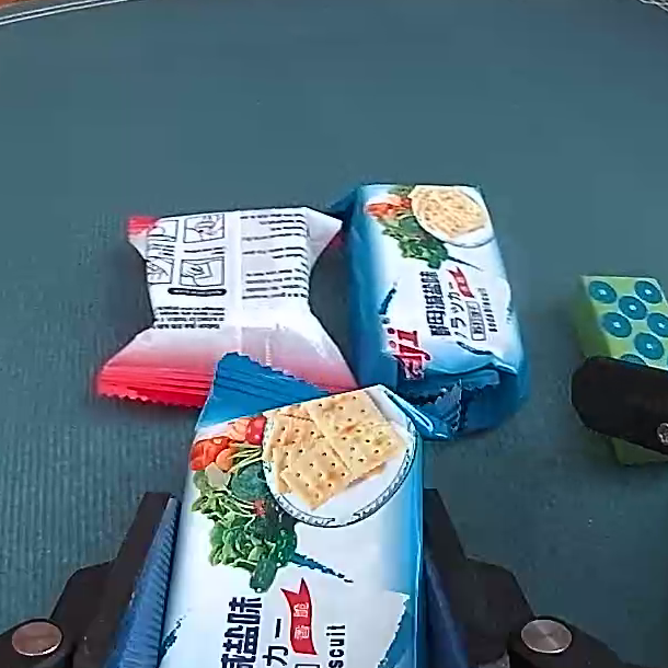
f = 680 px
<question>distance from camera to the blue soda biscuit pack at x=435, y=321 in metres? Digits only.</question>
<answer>0.173</answer>
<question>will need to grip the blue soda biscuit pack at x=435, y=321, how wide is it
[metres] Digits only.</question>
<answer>0.045</answer>
